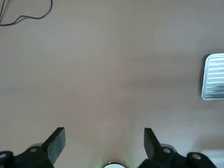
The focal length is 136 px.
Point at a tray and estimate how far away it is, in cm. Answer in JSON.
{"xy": [214, 81], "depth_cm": 58.3}
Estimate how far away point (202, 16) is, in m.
0.515
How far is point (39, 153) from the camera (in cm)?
9.3
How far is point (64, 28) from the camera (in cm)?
53.4
